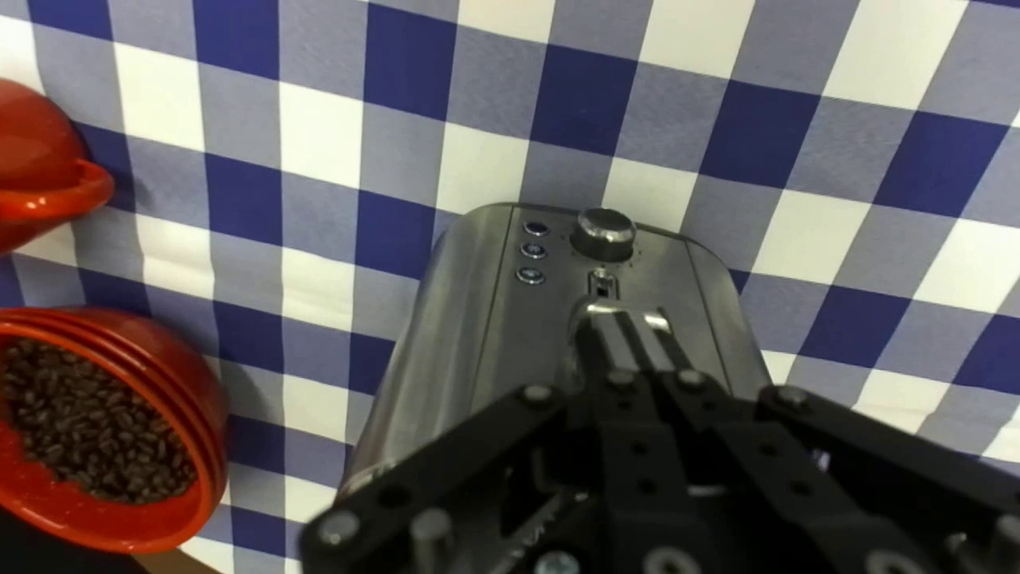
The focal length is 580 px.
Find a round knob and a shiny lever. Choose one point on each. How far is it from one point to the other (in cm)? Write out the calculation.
Round knob: pixel (605, 233), depth ≈ 23.4 cm
Shiny lever: pixel (602, 277), depth ≈ 22.7 cm
Difference across the image ≈ 1.8 cm
Depth difference = 23.4 - 22.7 = 0.7 cm
Total distance = sqrt(difference across the image^2 + depth difference^2) = sqrt(1.8^2 + 0.7^2) = 1.9 cm
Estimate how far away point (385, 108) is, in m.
0.278
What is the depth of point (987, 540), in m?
0.091
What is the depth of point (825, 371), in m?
0.315
